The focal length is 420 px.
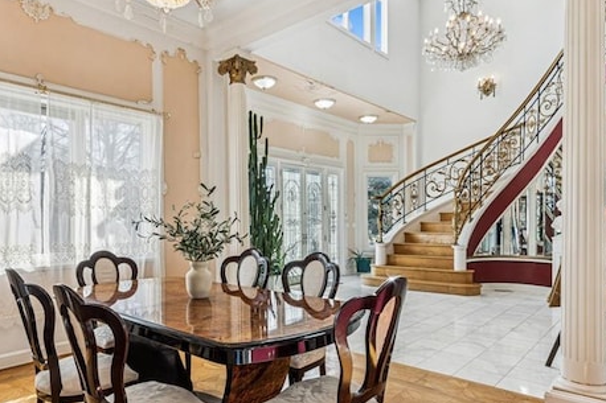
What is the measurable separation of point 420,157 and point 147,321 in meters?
8.91

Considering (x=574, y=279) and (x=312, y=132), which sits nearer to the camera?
(x=574, y=279)

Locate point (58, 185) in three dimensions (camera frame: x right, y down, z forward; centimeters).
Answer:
(-216, -14, 362)

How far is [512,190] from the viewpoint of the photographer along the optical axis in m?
7.00

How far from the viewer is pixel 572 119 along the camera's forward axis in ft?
8.99

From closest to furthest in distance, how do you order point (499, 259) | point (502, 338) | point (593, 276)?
1. point (593, 276)
2. point (502, 338)
3. point (499, 259)

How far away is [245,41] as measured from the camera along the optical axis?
476 centimetres

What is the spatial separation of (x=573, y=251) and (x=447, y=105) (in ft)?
25.2

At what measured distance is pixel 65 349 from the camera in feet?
12.0

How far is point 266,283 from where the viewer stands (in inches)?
125

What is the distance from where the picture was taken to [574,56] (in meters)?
2.74

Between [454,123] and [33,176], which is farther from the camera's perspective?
[454,123]

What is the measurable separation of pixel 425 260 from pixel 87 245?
542 centimetres

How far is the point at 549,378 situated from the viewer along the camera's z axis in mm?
3258

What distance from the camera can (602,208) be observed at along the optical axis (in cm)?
264

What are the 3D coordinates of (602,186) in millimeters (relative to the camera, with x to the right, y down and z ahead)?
(1751, -77, 2644)

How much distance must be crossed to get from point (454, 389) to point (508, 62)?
8026mm

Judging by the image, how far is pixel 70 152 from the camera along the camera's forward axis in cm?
372

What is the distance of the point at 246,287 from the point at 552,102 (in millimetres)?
6419

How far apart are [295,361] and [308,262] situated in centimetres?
76

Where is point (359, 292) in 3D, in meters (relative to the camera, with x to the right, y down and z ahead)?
(0.90, 1.50, 6.96)

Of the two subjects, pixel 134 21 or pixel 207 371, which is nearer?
pixel 207 371

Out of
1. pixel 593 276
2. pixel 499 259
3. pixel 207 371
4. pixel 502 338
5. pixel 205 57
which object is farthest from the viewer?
pixel 499 259
